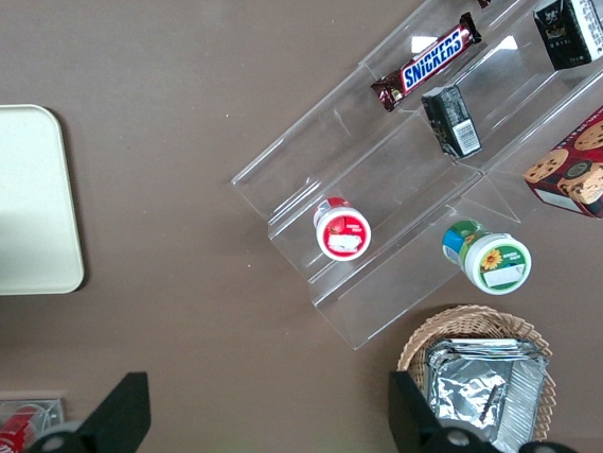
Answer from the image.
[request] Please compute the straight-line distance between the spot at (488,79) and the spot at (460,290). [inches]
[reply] I get 11 in.
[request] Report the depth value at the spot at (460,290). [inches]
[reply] About 24 in from the camera.
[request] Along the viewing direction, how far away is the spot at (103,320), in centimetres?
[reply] The depth is 61 cm.
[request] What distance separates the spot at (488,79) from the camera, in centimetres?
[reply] Looks like 53 cm.
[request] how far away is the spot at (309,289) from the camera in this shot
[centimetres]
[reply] Its depth is about 59 cm.
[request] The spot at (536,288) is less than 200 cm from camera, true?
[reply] Yes
